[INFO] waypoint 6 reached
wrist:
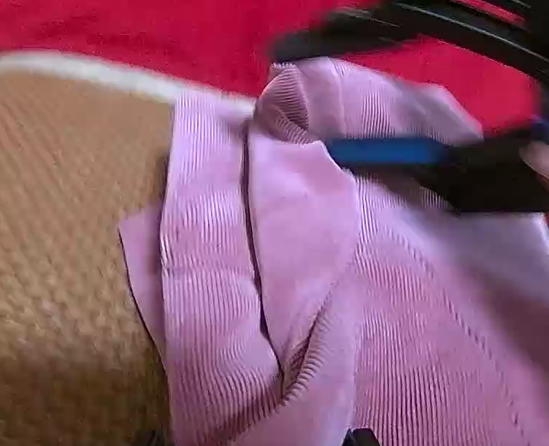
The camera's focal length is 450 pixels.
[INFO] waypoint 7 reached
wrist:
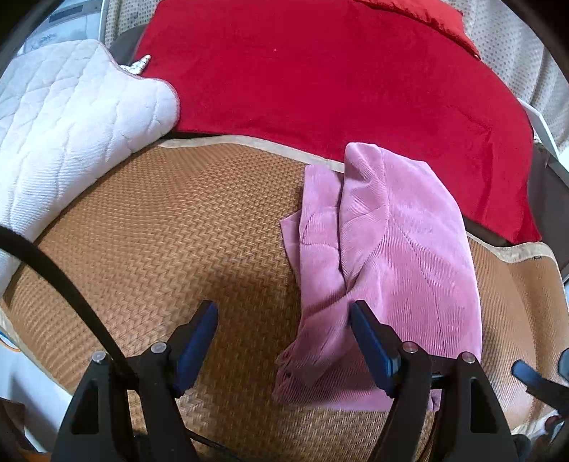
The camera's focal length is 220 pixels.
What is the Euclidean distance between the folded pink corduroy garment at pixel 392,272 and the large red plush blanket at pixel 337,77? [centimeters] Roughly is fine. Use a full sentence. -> The vector from the folded pink corduroy garment at pixel 392,272 to the large red plush blanket at pixel 337,77 has a length of 42 centimeters.
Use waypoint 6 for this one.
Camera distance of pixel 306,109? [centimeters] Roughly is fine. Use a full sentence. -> Relative to the camera, pixel 306,109 sits at a depth of 22 centimeters.
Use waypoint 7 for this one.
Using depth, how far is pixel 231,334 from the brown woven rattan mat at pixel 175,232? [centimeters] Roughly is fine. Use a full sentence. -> The 3D distance between pixel 231,334 and the brown woven rattan mat at pixel 175,232 comes to 13 centimeters.
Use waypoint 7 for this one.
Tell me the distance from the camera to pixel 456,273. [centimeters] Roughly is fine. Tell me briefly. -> The distance from the camera to pixel 456,273 is 15 centimeters.
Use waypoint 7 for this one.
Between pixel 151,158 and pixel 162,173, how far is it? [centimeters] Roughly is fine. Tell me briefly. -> The 3D distance between pixel 162,173 and pixel 151,158 comes to 8 centimeters.
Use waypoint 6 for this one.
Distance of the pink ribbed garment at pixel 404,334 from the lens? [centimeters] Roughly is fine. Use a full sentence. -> The distance from the camera to the pink ribbed garment at pixel 404,334 is 15 centimeters.
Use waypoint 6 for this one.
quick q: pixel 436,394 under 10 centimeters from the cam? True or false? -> False
